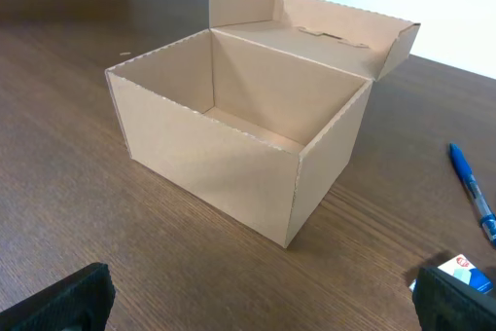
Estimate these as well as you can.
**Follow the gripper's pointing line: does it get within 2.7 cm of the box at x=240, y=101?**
No.

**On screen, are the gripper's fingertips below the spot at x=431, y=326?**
No.

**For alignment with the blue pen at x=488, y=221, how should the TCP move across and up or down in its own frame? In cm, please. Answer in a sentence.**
The alignment correction needed for the blue pen at x=488, y=221 in the end effector's frame is 20.4 cm right and 9.7 cm down.

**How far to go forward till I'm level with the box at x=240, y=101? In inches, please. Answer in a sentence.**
Along where the gripper points, the separation between its tips and the box at x=240, y=101 is 12.2 in.

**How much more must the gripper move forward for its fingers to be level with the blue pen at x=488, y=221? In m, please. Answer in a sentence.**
The approach-axis offset between the TCP and the blue pen at x=488, y=221 is 0.168 m.

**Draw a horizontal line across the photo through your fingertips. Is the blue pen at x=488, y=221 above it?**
Yes.

